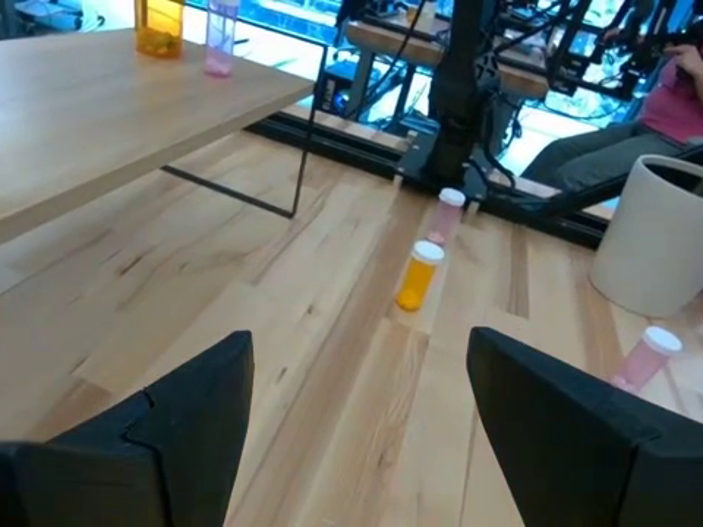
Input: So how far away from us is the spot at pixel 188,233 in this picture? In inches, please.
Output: 17.7 inches, roughly.
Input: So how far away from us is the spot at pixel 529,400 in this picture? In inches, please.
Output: 3.3 inches, roughly.
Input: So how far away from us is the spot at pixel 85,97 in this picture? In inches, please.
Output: 11.3 inches, roughly.
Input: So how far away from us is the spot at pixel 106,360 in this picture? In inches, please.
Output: 12.1 inches, roughly.
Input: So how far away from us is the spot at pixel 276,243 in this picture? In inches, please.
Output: 18.6 inches, roughly.
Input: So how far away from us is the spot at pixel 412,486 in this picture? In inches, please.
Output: 11.5 inches, roughly.
